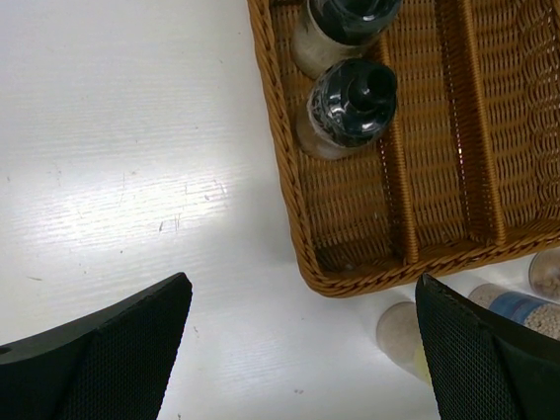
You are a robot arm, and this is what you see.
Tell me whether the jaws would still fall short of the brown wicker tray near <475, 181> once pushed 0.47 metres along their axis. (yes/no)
no
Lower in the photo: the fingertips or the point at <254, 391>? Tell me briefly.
In the photo, the point at <254, 391> appears lower than the fingertips.
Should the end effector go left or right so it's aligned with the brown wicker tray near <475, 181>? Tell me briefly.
For alignment with the brown wicker tray near <475, 181>, the direction of travel is right.
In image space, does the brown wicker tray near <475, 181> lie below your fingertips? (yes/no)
No.
